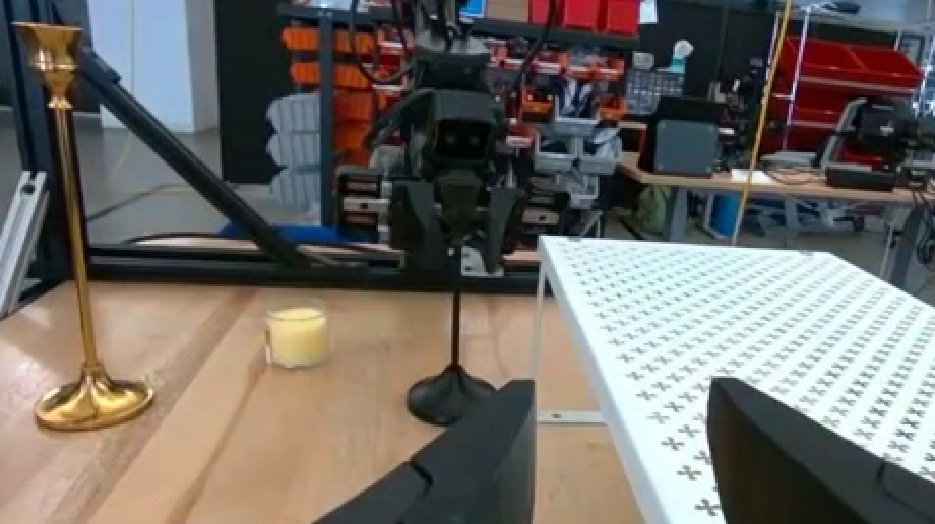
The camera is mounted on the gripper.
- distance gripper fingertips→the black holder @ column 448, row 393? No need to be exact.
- About 39 cm straight-line.
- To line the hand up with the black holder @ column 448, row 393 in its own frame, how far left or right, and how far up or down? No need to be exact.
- Shift 9 cm left and 18 cm down.
